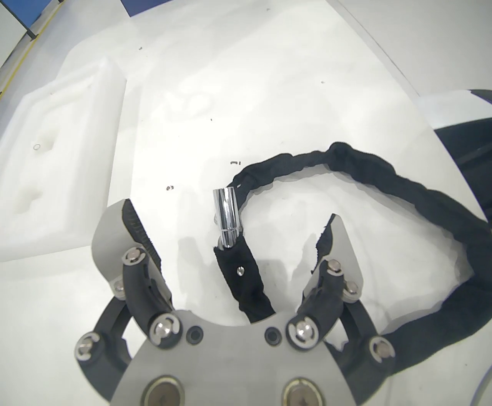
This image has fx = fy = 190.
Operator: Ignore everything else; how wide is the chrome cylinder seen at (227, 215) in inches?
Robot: 0.8
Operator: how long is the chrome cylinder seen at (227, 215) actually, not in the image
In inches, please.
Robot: 1.8
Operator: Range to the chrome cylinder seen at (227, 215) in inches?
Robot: 5.7
